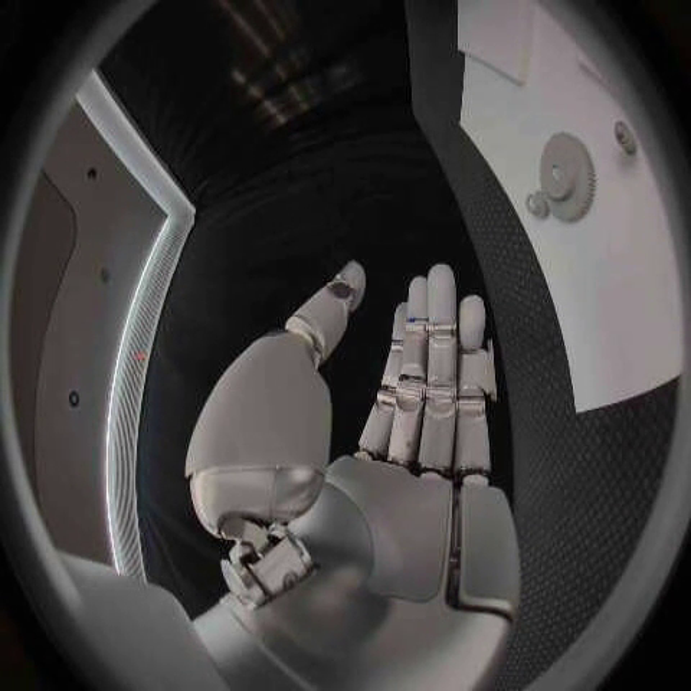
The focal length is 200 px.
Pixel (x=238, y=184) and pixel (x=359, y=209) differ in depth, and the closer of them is pixel (x=359, y=209).
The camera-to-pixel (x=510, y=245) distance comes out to seven inches.
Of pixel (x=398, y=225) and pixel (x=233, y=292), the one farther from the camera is pixel (x=233, y=292).
